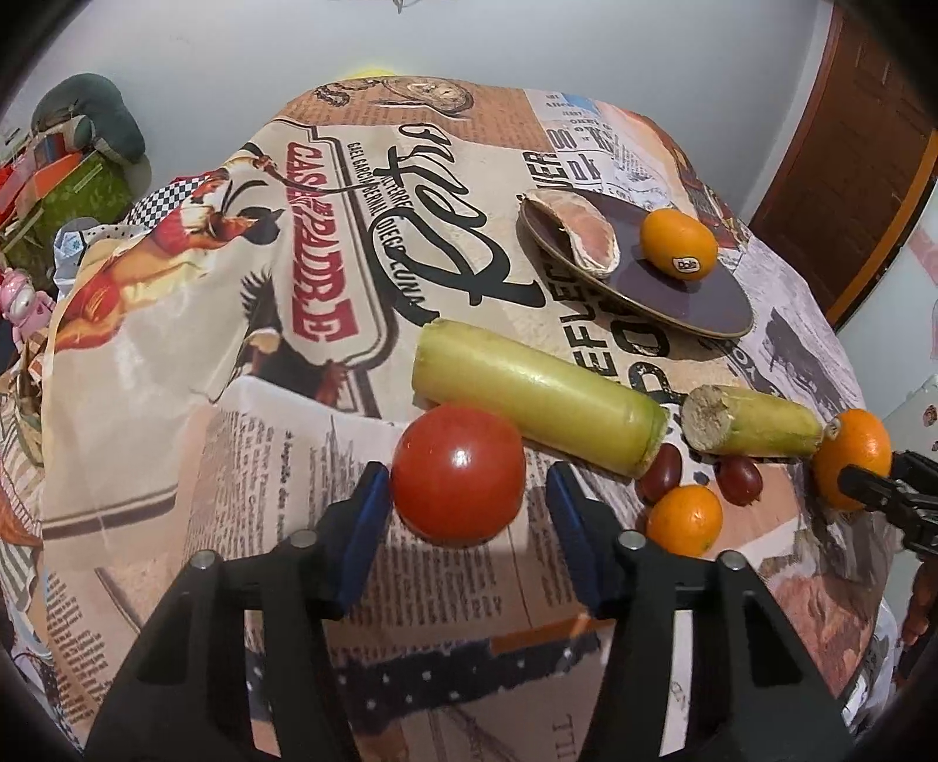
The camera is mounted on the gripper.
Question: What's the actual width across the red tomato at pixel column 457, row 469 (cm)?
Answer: 4.3

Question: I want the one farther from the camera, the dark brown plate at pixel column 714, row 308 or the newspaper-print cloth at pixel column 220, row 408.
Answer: dark brown plate

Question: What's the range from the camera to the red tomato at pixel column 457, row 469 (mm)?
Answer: 103

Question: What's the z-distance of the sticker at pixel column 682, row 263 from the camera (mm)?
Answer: 210

